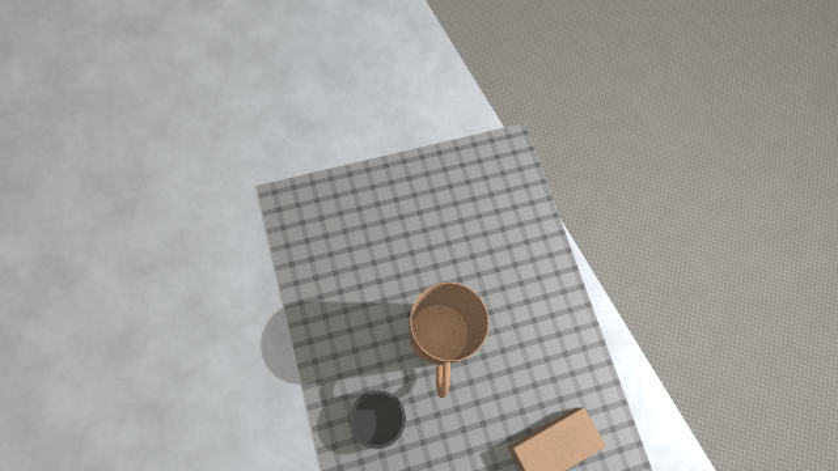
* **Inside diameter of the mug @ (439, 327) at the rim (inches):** 4 inches
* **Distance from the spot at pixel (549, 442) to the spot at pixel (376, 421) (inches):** 9 inches
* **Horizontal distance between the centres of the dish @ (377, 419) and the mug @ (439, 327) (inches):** 6 inches
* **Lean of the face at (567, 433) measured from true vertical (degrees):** 90°
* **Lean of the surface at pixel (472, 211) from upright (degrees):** 90°
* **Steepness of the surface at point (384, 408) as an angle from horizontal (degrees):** 0°
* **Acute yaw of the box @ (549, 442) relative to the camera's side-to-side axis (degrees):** 27°
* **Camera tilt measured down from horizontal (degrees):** 73°
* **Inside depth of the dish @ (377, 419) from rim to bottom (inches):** 1 inch
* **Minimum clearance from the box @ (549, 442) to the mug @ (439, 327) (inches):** 5 inches
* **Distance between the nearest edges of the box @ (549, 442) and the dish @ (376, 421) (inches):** 6 inches
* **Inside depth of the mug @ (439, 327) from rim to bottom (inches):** 5 inches
